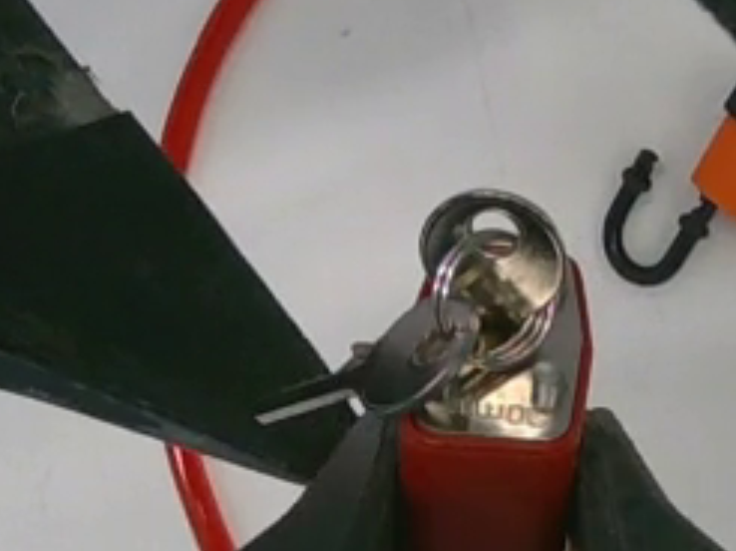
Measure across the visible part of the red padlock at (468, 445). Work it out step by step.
True size ≈ 1.7 cm
Edge pixels: (401, 435), (575, 462)
Size in the image = √((575 − 401)² + (462 − 435)²) = 176 px
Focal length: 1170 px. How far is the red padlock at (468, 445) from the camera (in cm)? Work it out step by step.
Distance from the camera = focal length × true size / size in the image = 1170 × 1.7 / 176 = 11.3 cm
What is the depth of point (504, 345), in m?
0.114
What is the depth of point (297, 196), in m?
0.462
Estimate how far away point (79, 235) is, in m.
0.133
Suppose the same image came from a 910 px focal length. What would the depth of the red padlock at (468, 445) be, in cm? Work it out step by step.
Distance from the camera = focal length × true size / size in the image = 910 × 1.7 / 176 = 8.8 cm
